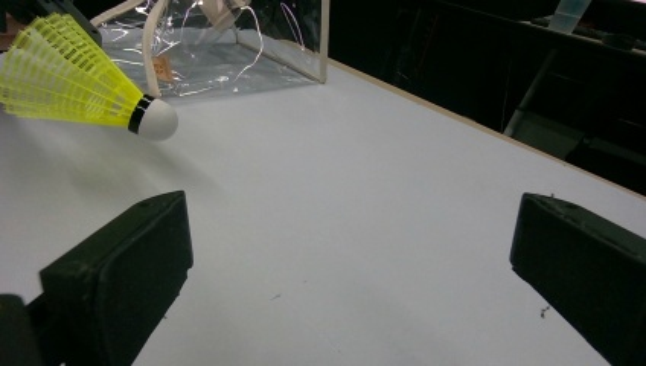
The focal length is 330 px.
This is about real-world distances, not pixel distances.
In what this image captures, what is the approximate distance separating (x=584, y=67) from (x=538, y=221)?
159.9cm

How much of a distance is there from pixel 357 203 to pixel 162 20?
1.013ft

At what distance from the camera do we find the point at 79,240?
18.4 cm

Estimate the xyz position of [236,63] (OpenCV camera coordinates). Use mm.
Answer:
(-114, -162, 443)

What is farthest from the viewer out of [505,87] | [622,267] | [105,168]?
[505,87]

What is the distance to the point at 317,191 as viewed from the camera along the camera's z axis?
0.867 feet

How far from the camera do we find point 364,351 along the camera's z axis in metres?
0.162

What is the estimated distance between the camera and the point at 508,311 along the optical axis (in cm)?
19.9

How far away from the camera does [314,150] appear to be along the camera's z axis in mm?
318

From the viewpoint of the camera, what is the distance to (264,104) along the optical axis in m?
0.386

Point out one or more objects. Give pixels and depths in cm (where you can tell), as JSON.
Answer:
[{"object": "shuttlecock", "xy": [69, 75], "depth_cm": 18.6}, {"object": "clear bag", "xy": [229, 46]}]

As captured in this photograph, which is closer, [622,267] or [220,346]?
[622,267]

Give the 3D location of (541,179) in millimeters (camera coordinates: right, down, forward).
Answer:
(237, -5, 354)

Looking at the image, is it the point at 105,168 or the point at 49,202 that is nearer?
the point at 49,202

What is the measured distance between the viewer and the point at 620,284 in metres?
0.062

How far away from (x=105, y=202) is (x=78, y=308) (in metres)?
0.191

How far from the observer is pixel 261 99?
39.6 centimetres

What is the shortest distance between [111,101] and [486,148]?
0.382 m
